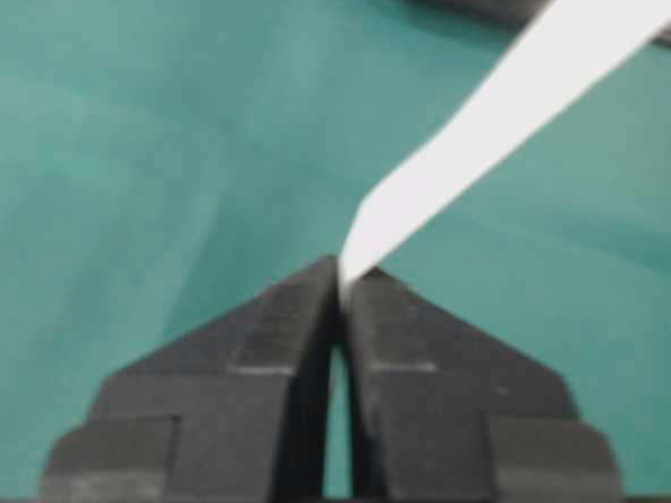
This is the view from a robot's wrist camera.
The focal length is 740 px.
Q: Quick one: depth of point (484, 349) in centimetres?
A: about 9.1 cm
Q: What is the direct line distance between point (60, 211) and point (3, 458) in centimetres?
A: about 10.4 cm
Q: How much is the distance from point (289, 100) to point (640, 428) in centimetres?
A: about 21.8 cm
